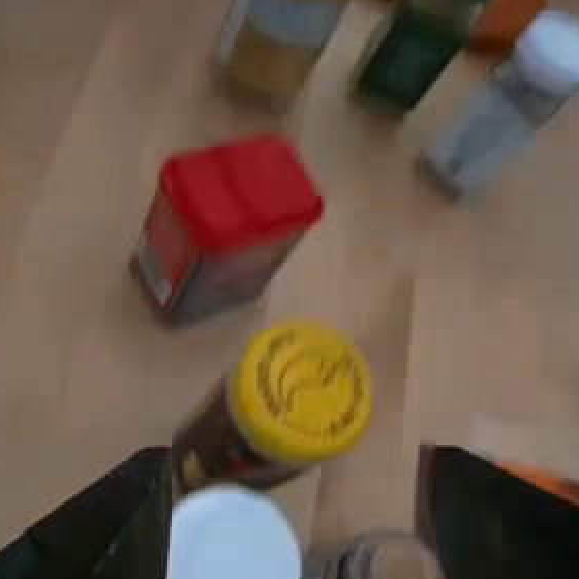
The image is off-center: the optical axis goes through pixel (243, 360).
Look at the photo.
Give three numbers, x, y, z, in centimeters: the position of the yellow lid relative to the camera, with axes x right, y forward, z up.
[1.9, 22.2, -0.7]
